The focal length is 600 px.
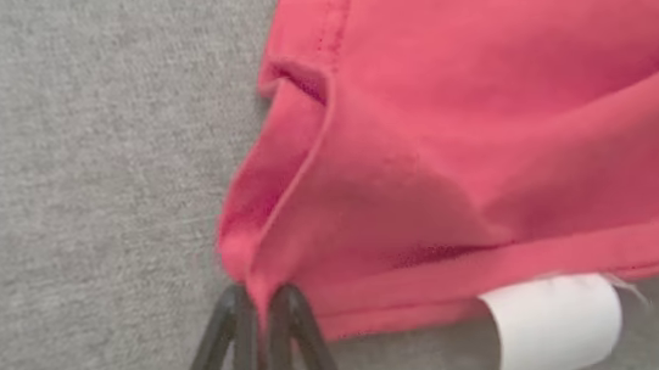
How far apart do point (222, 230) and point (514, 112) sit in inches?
3.15

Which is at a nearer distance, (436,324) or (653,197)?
(436,324)

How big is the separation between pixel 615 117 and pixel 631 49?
0.027 m

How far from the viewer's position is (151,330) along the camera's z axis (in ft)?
0.348

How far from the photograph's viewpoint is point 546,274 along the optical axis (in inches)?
4.82

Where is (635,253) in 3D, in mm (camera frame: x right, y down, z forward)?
(63, 15, 130)

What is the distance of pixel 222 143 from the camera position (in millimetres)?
130

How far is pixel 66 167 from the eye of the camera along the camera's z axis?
0.378ft

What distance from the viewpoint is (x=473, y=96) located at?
0.489ft

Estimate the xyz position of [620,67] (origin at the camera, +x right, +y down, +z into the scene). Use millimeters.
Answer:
(73, -29, 162)

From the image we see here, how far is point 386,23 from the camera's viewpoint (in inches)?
5.99

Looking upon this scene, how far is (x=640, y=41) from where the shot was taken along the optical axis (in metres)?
0.163

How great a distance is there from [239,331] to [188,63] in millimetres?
73

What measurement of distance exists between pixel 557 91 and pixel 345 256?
0.077 metres

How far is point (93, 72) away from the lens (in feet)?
0.421

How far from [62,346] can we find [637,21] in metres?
0.156

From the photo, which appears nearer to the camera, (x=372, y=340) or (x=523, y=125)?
(x=372, y=340)

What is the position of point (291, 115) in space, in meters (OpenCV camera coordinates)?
(-0.007, -0.013, 0.113)

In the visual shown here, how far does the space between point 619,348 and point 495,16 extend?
0.085 meters

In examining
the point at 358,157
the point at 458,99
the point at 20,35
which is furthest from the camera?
the point at 458,99

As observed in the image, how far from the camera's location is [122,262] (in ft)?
0.361

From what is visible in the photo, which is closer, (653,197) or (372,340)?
(372,340)

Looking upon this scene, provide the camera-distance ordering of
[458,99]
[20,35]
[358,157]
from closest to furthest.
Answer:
[358,157] → [20,35] → [458,99]
